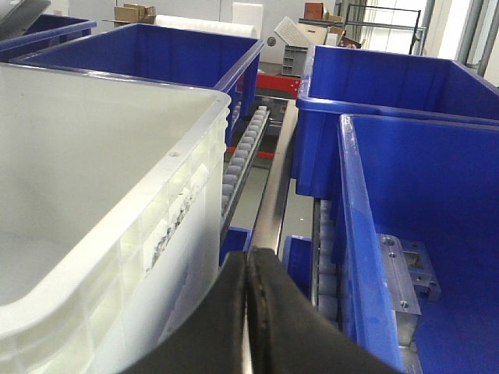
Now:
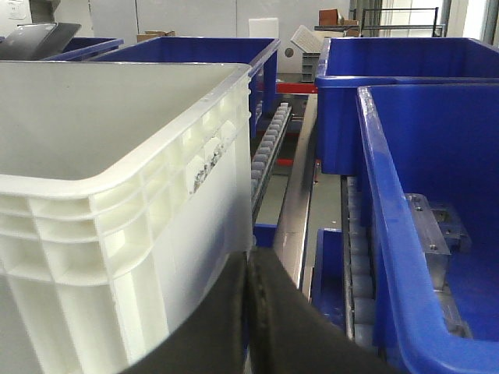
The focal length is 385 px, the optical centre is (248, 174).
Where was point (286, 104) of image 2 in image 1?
[264, 108]
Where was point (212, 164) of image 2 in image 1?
[177, 224]
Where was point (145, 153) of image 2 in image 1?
[91, 256]
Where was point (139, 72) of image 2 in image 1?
[105, 87]
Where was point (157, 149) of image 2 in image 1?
[107, 248]
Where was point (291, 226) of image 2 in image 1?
hidden
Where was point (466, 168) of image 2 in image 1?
[440, 205]
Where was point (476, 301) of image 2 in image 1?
[441, 360]
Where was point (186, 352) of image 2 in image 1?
on the gripper
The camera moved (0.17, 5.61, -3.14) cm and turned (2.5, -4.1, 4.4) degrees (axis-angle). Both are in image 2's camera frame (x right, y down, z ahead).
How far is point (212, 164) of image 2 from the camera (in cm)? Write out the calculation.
Same point in image 1: (177, 224)
Lens distortion: small
Corrected for the turn = (177, 224) rotated by (-2.5, 4.1, -4.4) degrees = (209, 245)
Parallax in y = 245 - 164 = 81 px
Pixels from centre = 245 - 174 = 71 px
Depth = (focal length × move down - pixels from centre × move ahead) / parallax = (385 × 5.61 - 71 × (-3.14)) / 81 = (2159.85 - (-222.94)) / 81 = 2382.79 / 81 = 29.4 cm
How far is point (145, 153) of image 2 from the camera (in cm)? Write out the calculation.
Same point in image 1: (91, 256)
Lens distortion: small
Corrected for the turn = (91, 256) rotated by (-2.5, 4.1, -4.4) degrees = (128, 282)
Parallax in y = 282 - 153 = 129 px
Pixels from centre = 282 - 174 = 108 px
Depth = (focal length × move down - pixels from centre × move ahead) / parallax = (385 × 5.61 - 108 × (-3.14)) / 129 = (2159.85 - (-339.12)) / 129 = 2498.97 / 129 = 19.4 cm
